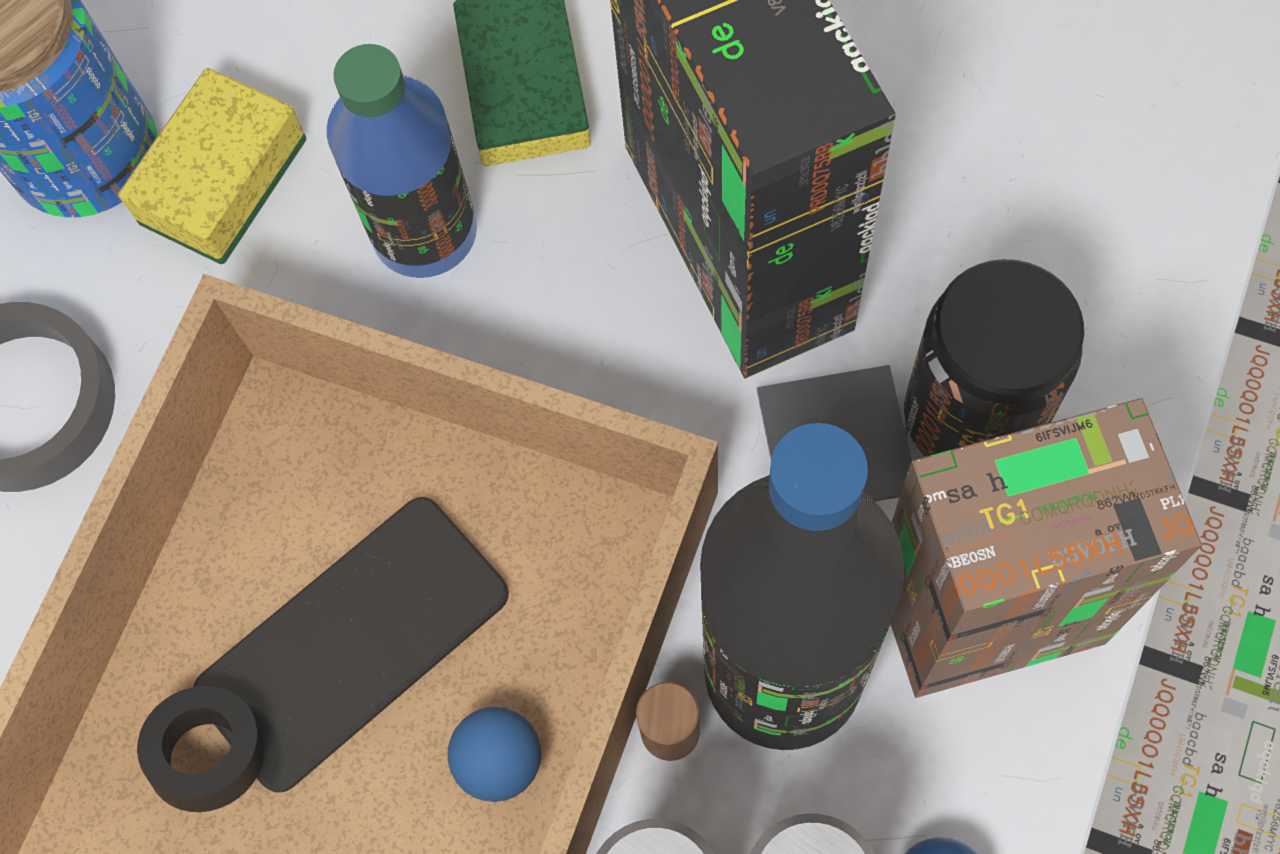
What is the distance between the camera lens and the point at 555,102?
88.7 centimetres

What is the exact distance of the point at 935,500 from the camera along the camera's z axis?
0.65 metres

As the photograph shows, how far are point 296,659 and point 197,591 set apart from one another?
0.07 metres

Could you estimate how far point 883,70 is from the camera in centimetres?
91.3

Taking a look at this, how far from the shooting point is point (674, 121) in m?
0.75

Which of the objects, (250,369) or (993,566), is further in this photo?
(250,369)

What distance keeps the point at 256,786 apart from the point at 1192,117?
0.59 m

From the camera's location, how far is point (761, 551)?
583 mm

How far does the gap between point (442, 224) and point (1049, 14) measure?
0.35 metres

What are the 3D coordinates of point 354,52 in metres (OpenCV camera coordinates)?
(-0.127, -0.167, 0.753)

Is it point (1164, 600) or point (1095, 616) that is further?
point (1164, 600)

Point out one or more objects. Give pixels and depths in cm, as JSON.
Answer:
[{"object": "sponge", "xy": [213, 165], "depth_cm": 87.2}]

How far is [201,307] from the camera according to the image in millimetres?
800

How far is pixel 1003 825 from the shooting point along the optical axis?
2.541 feet

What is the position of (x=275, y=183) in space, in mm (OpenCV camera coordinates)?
(-195, -130, 902)

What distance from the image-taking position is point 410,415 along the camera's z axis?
85.4cm

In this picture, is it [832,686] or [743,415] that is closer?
[832,686]

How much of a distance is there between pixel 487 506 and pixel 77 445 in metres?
0.21
